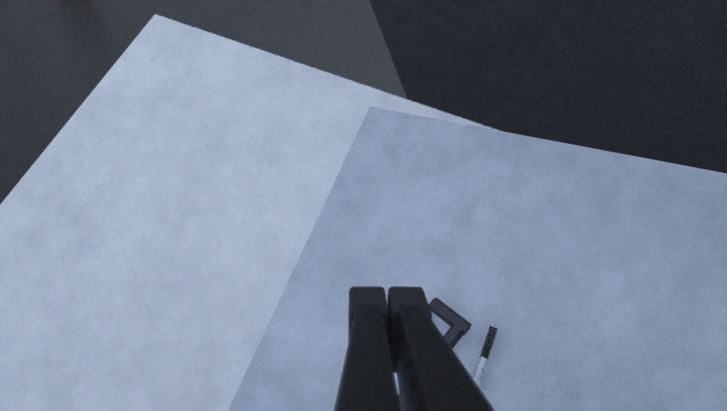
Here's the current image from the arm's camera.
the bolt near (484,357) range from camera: 32.5cm.
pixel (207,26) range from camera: 195.3cm.
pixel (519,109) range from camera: 98.4cm.
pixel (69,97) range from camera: 203.0cm.
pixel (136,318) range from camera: 42.9cm.
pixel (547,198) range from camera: 36.4cm.
